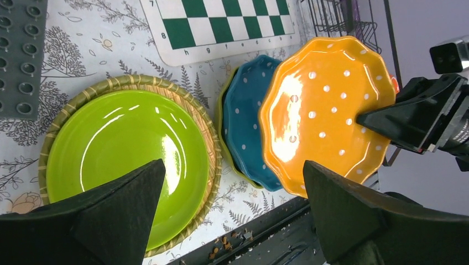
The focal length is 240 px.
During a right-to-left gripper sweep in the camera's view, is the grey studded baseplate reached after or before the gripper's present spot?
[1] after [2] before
1
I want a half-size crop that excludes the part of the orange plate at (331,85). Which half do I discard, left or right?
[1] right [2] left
1
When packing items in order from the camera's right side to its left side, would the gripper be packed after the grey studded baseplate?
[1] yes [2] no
2
